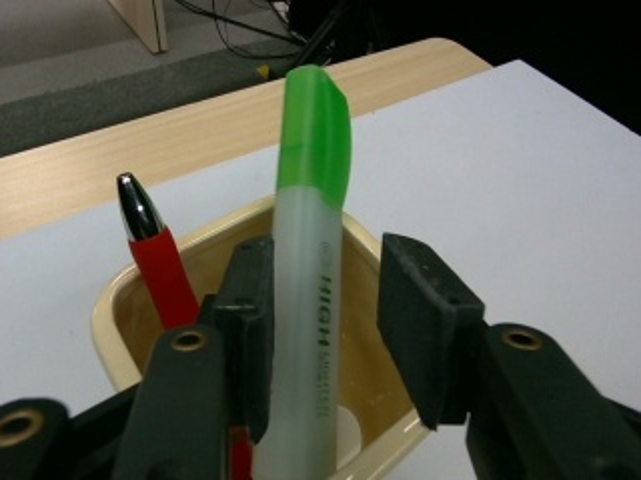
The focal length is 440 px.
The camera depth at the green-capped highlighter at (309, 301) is 98 mm.
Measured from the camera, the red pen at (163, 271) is 110 mm away.
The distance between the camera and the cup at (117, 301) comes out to 115 mm.
